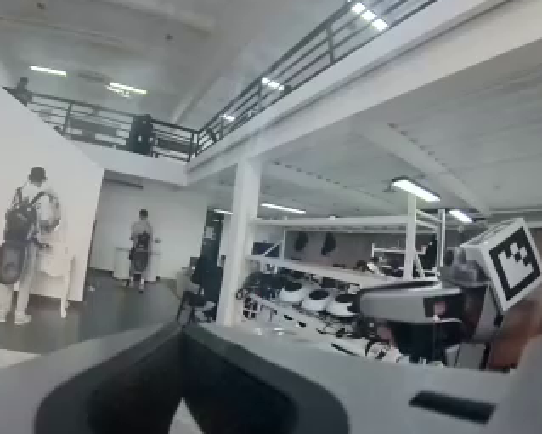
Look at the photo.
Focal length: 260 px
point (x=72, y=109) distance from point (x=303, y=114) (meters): 4.8
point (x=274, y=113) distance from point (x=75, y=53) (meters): 6.5
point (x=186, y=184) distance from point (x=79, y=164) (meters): 2.7
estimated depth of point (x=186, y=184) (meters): 5.4
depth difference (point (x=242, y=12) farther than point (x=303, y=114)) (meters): 1.9
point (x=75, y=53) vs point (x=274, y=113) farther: point (x=75, y=53)
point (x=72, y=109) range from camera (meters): 4.0
